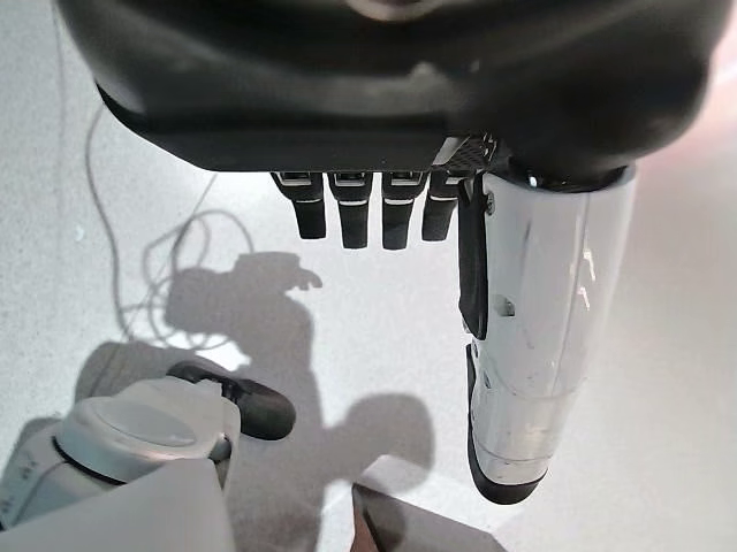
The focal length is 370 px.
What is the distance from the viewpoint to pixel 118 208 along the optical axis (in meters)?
0.418

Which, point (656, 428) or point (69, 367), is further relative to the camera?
point (656, 428)

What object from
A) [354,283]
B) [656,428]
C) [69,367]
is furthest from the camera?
[656,428]

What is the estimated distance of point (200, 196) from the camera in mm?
453

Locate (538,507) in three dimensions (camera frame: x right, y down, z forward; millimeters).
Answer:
(243, 364, 572)

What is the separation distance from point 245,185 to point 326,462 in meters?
0.360

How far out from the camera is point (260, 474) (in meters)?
0.432

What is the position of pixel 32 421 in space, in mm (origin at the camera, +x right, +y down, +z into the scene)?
(-336, 148, 362)

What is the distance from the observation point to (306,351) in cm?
47.4

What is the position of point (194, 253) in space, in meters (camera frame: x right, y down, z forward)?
(-0.217, -0.019, 0.441)

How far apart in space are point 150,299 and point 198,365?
0.090 m

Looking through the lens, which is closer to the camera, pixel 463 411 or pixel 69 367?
pixel 69 367

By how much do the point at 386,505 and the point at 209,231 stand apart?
401 mm

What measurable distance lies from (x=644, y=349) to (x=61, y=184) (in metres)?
0.966

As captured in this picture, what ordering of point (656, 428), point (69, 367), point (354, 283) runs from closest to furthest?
point (69, 367) → point (354, 283) → point (656, 428)

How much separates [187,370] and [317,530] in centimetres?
24.2

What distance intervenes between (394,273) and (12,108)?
0.470 metres

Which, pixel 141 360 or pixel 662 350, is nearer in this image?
pixel 141 360

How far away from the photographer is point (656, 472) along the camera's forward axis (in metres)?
0.696

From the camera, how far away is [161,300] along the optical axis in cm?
42.0

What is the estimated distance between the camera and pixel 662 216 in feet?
2.808

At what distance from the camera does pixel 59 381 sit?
369 mm

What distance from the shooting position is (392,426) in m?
0.502
